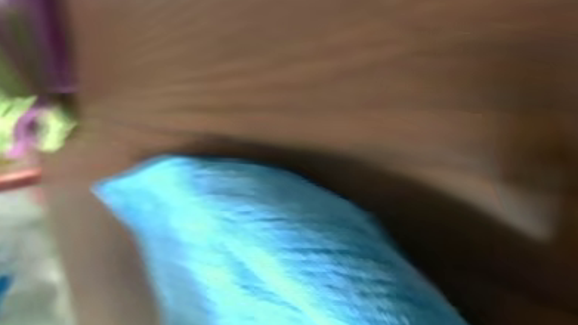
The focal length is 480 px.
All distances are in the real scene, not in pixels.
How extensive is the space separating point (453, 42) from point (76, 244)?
0.642 metres

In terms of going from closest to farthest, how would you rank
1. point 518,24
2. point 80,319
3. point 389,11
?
point 518,24 < point 389,11 < point 80,319

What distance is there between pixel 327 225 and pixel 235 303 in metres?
0.096

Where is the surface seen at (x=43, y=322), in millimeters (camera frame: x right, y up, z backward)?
(-583, -382, -1122)

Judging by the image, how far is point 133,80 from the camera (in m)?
0.284

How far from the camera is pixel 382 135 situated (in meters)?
0.124

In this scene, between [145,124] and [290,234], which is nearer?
[290,234]

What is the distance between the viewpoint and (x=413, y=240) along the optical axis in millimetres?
122

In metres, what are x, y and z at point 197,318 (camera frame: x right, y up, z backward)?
(-0.051, -0.087, -0.263)

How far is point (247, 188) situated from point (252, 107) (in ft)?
0.098

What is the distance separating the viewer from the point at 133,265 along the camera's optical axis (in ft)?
1.269

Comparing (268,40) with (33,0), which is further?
(33,0)

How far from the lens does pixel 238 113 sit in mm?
185

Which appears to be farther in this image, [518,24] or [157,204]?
[157,204]

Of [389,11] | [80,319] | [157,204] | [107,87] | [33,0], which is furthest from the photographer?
[80,319]

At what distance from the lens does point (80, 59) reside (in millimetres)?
379

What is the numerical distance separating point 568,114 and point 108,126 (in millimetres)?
328

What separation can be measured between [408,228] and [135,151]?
23.0cm

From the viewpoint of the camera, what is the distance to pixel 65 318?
3.754 feet

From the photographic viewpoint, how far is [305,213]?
0.486ft

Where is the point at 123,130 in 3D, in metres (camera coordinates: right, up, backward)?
(-0.111, 0.021, -0.324)

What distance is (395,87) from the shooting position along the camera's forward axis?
117 mm
